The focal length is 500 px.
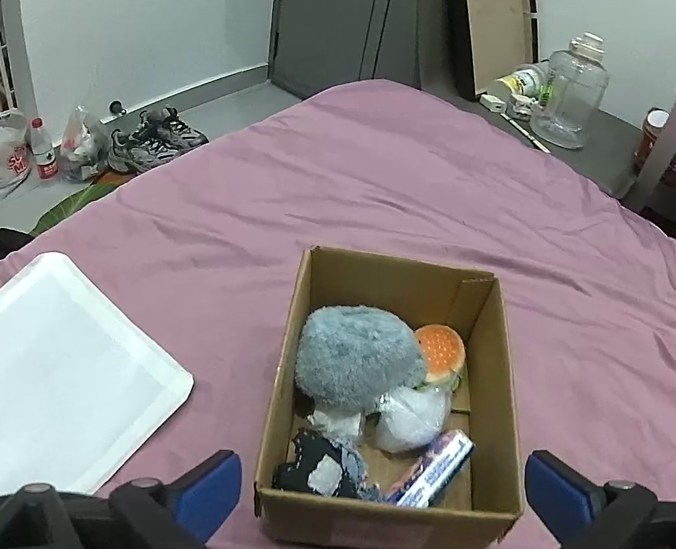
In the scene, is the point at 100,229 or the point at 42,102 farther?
the point at 42,102

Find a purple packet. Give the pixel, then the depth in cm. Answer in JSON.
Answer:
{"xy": [435, 478], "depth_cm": 28.3}

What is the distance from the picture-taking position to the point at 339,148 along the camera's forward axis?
657 millimetres

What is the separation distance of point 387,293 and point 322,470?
156mm

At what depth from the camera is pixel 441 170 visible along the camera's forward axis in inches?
25.31

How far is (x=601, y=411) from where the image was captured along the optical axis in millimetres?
400

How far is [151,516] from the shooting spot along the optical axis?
0.253 feet

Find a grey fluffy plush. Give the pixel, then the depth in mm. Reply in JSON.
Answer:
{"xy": [354, 358], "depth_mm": 320}

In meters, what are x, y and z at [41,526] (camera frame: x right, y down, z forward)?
(-0.060, 0.046, 0.075)

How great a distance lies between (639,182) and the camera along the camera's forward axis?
2.609ft

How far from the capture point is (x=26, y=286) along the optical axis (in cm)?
43.9

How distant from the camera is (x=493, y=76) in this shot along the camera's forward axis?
93.9 centimetres

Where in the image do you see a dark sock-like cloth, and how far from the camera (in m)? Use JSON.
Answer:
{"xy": [317, 471], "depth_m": 0.287}

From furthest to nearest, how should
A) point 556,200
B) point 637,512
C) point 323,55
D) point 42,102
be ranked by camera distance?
point 323,55, point 42,102, point 556,200, point 637,512

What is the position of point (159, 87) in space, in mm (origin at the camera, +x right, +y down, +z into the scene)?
(-589, -623, 1476)

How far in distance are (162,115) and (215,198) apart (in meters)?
0.926

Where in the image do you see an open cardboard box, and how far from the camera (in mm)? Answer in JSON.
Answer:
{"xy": [493, 374], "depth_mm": 334}

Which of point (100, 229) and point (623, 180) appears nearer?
point (100, 229)

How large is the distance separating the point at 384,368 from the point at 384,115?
51.2 cm

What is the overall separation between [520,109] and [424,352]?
690mm

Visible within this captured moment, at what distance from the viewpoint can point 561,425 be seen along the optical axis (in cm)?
38.5

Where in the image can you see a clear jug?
(573,89)

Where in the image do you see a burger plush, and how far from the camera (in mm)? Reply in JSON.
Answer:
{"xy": [441, 351], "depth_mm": 380}
